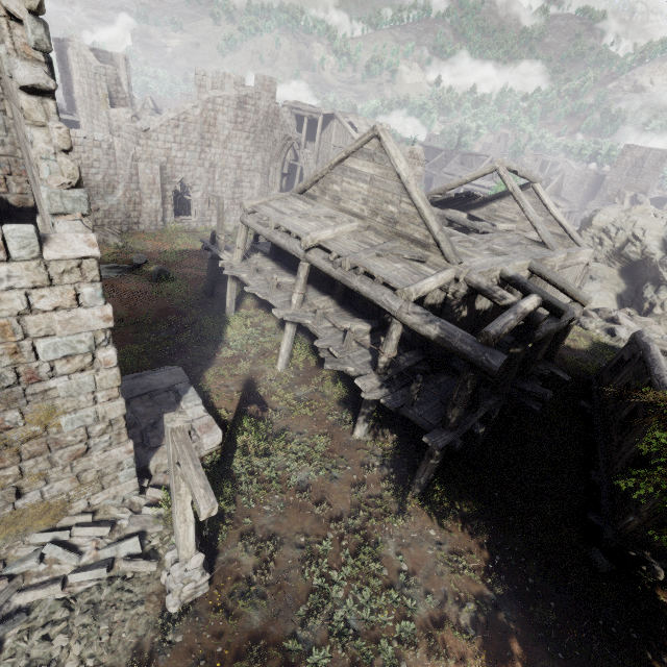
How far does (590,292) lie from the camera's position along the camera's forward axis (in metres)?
23.4

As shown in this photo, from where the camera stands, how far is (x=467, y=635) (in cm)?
693

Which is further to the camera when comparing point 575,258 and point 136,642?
point 575,258

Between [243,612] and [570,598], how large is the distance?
7454 millimetres

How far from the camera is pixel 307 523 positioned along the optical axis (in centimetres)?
844

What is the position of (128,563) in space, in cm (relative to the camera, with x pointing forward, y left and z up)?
(700, 430, -483)

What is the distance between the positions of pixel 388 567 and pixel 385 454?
323 cm

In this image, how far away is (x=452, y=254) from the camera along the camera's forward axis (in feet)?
33.0

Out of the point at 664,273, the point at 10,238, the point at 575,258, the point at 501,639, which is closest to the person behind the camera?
the point at 10,238

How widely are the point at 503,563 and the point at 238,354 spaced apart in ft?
36.9

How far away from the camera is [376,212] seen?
1188cm

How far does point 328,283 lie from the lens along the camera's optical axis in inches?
547

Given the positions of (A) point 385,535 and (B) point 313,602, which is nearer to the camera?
(B) point 313,602

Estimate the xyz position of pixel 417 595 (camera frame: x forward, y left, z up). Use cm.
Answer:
(741, -187, -583)

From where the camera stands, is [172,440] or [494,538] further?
[494,538]

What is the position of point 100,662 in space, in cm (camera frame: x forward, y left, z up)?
(585, 408, -577)

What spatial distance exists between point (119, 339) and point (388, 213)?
1196 cm

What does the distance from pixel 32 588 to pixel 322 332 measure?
884cm

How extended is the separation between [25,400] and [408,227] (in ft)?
34.2

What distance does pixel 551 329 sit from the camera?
991cm

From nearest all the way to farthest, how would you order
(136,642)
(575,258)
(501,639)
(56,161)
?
(56,161), (136,642), (501,639), (575,258)

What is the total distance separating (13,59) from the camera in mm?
4727

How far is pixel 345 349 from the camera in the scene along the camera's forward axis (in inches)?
422
